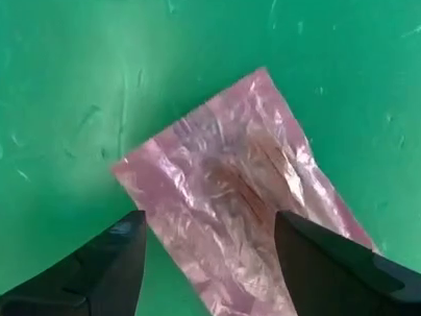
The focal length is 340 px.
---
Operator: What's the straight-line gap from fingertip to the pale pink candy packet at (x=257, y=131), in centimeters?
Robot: About 3.6 cm.
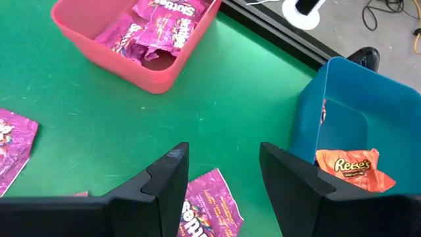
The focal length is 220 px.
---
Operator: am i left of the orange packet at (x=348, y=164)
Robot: Yes.
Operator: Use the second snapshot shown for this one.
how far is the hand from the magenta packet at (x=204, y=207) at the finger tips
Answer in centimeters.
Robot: About 12.9 cm.
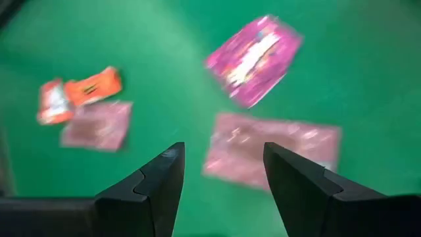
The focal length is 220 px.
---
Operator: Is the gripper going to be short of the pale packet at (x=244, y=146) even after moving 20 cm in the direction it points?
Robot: No.
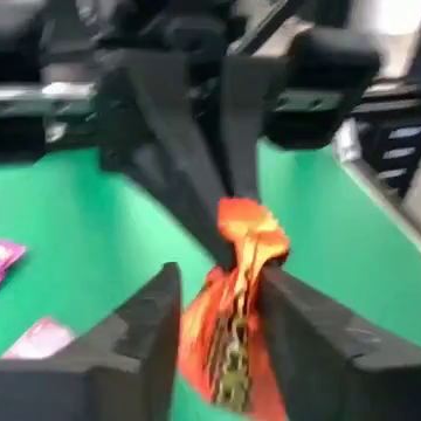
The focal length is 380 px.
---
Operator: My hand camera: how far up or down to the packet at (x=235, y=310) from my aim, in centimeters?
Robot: Down by 0.4 cm.
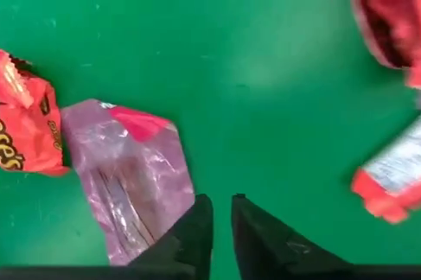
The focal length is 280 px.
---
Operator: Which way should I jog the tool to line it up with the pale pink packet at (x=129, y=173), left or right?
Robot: Left.
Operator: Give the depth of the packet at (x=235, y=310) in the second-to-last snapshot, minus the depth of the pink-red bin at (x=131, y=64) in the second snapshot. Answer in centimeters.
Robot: -9.6 cm.
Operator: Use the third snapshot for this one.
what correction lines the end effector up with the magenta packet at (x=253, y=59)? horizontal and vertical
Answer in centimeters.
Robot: Right by 3.1 cm, up by 3.6 cm.
